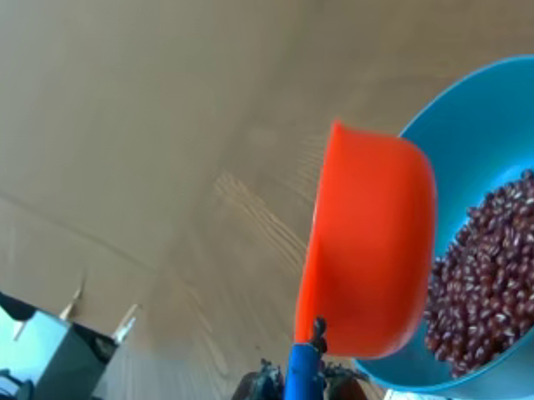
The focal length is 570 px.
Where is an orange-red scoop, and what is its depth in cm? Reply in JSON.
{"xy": [364, 284], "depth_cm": 13.6}
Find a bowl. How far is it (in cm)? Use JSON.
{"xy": [522, 119], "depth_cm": 30.1}
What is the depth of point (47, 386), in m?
3.308
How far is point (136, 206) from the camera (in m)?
1.020
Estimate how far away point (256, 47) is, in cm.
100.9
